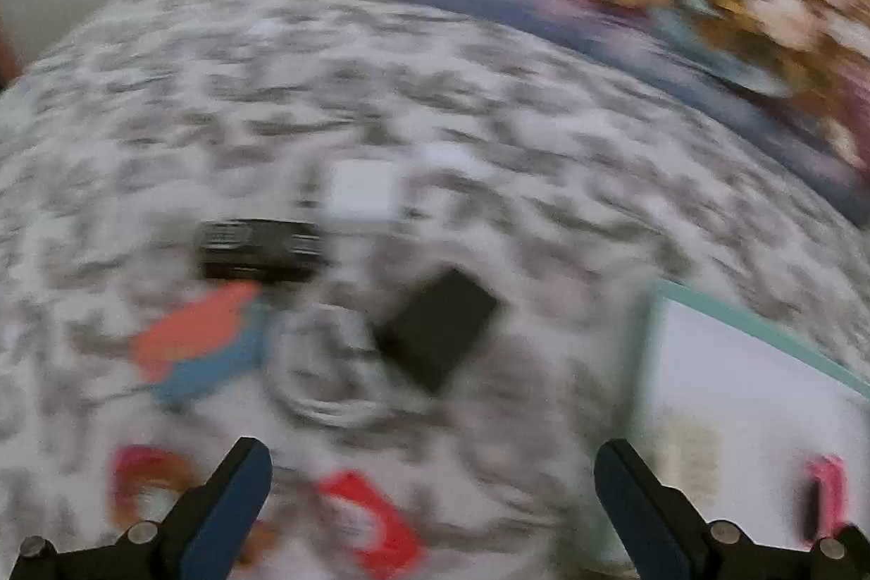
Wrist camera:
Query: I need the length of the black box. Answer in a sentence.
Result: The object referred to as the black box is roughly 5.6 cm long.
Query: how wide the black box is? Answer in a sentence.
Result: For the black box, the width is 3.9 cm.
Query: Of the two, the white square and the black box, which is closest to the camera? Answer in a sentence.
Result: Between the white square and the black box, the lens is nearest to the black box.
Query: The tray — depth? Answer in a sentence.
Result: The range from the camera to the tray is 21.7 cm.
